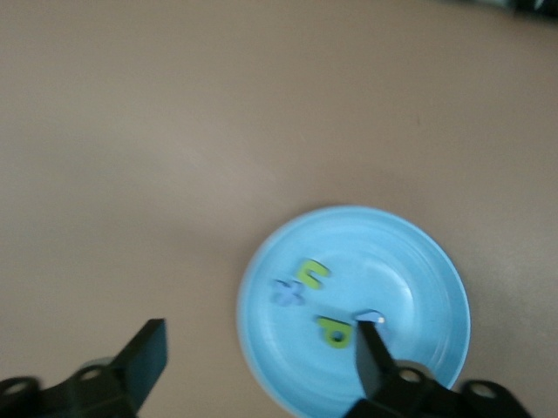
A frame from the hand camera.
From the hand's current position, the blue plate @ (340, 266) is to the right.
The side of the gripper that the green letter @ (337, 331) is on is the right.
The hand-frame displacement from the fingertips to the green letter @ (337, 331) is 62 mm to the right, 61 mm down and 144 mm forward.
